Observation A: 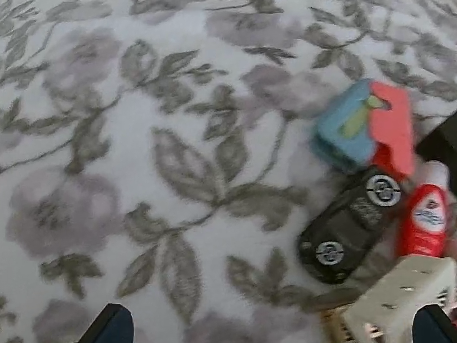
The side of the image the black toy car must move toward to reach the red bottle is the right.
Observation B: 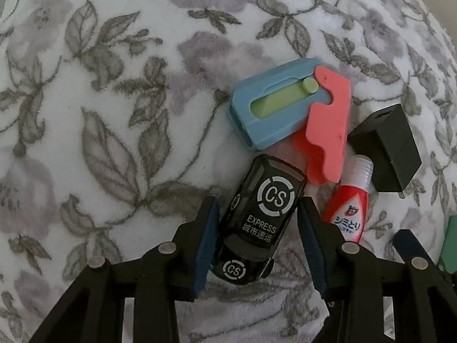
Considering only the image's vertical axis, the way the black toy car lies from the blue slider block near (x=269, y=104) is down.
